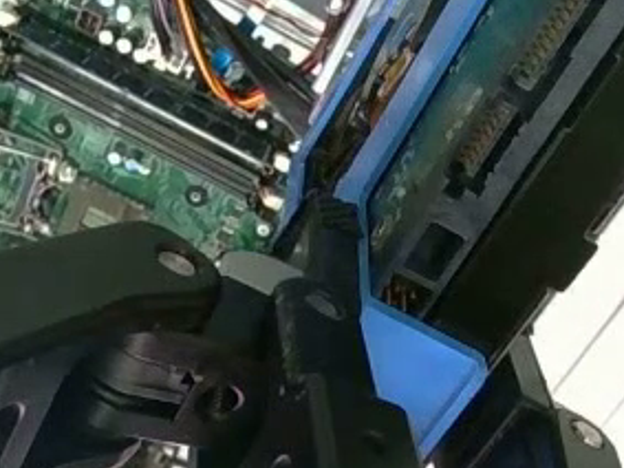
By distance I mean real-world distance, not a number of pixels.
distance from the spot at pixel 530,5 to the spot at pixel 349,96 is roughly 0.081 meters
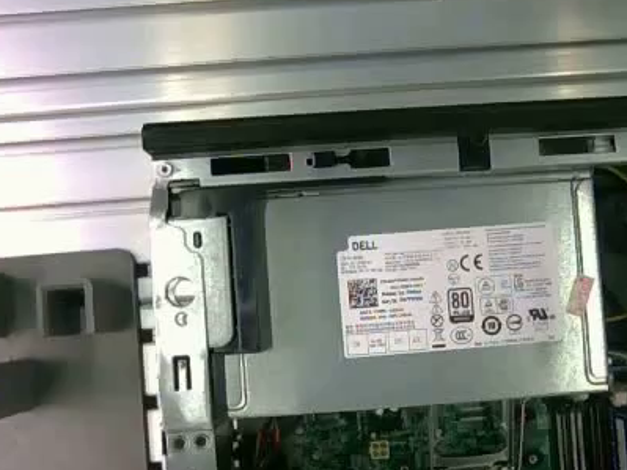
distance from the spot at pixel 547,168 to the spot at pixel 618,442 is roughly 0.198 meters
